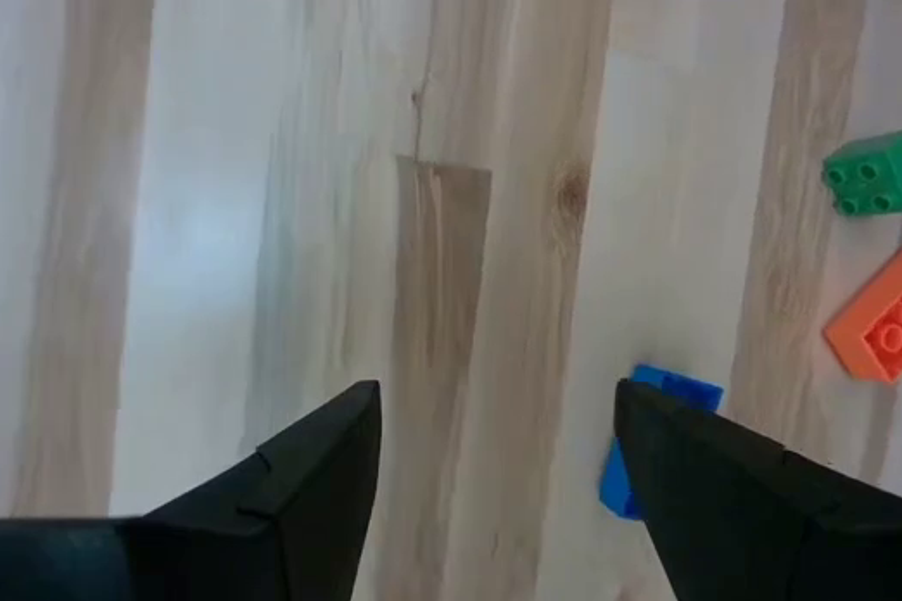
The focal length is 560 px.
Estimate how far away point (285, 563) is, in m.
0.061
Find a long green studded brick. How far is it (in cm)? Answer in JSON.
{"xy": [880, 178], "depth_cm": 24.7}
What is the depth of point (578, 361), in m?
0.245
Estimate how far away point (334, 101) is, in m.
0.211
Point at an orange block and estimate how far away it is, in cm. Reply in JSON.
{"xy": [892, 322], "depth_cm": 26.2}
